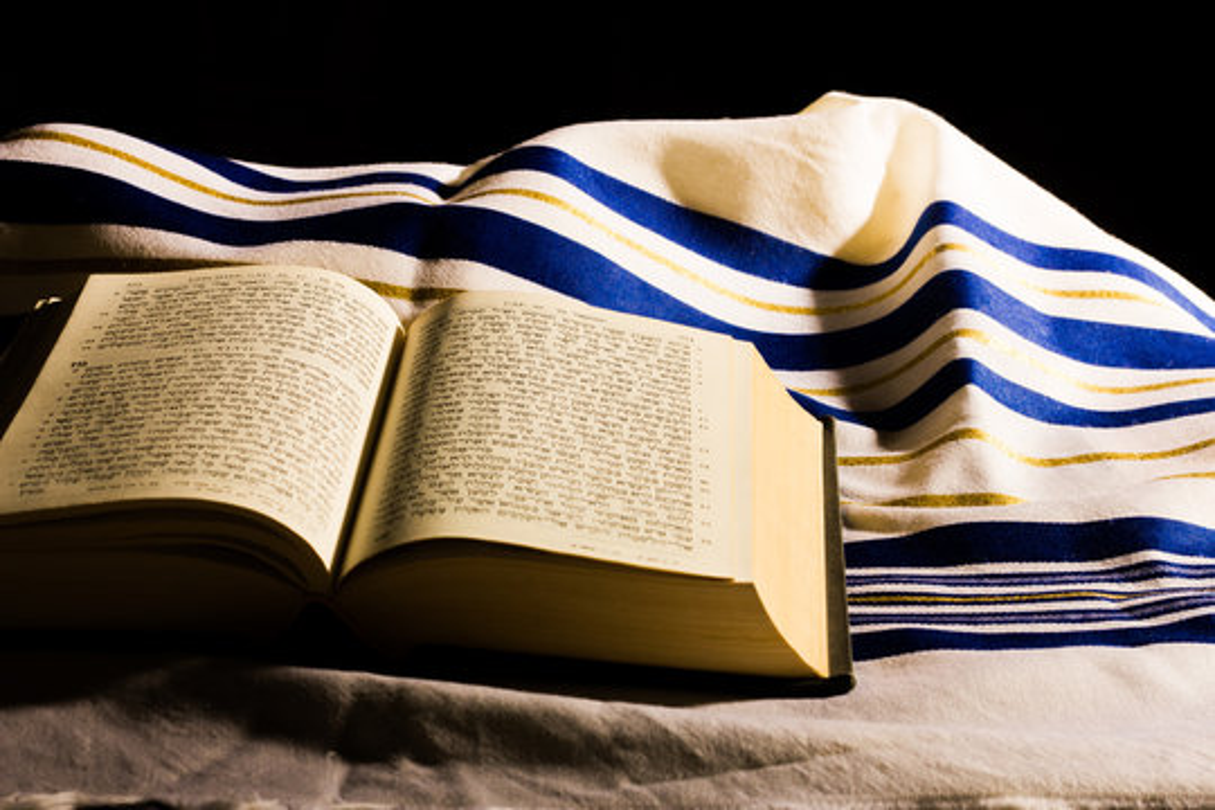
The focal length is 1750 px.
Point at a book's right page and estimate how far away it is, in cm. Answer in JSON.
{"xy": [563, 437], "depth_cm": 57.8}
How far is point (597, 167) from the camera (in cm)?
75.5
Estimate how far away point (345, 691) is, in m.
0.560
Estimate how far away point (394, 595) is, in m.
0.564
